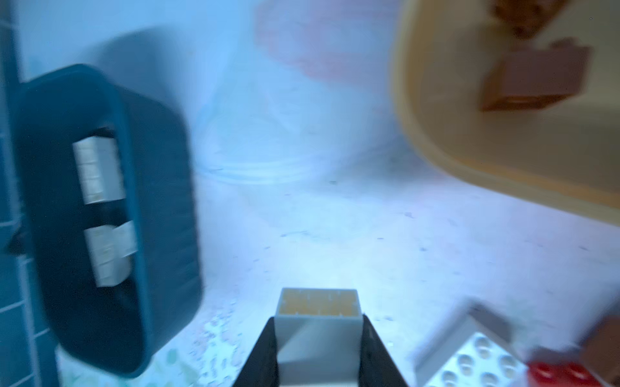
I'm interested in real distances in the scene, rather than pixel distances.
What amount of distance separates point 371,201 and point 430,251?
54mm

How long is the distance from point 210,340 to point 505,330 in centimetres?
26.9

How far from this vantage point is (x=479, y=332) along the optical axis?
5.58 inches

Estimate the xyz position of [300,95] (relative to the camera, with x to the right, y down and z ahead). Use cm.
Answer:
(-1.0, -8.1, 18.2)

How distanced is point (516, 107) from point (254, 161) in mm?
186

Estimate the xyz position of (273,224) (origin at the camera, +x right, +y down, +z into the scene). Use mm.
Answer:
(-35, 22, 201)

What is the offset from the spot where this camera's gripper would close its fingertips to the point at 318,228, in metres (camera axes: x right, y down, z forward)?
(0.005, -0.027, 0.092)

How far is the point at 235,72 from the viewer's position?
0.649 ft

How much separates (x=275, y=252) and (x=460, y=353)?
0.504 ft

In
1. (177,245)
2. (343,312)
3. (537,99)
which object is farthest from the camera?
(177,245)

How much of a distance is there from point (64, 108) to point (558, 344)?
0.44m

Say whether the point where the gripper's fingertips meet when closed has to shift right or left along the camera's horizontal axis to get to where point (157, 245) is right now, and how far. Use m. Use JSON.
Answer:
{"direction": "left", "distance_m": 0.125}

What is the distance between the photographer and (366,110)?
0.17 meters

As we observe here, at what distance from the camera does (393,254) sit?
0.556 feet

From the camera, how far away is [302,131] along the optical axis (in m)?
0.18

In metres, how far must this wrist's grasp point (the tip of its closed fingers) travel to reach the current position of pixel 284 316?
0.03

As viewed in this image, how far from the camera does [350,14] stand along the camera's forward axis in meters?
0.16

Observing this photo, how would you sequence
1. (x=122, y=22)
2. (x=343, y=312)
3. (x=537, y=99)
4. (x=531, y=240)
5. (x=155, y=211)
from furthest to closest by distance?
(x=122, y=22) > (x=155, y=211) > (x=531, y=240) > (x=537, y=99) > (x=343, y=312)

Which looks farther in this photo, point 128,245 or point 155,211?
point 128,245

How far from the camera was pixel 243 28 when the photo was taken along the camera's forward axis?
19.1cm

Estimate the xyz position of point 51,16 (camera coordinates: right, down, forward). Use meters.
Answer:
(-0.324, -0.212, 0.272)

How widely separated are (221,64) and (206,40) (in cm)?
2.8

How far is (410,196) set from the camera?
16.2cm

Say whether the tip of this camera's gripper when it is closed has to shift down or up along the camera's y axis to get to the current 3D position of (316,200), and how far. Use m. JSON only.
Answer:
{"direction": "up", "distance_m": 0.050}

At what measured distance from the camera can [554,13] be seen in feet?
0.38

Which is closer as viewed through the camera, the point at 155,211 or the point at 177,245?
the point at 155,211
